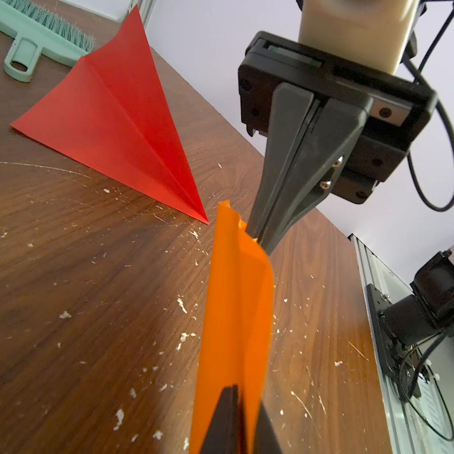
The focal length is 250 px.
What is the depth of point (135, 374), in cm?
15.6
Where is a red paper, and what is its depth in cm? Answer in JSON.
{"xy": [103, 118], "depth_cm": 28.8}
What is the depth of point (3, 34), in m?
0.28
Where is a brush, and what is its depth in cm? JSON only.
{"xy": [40, 30], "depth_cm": 30.1}
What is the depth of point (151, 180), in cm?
27.8
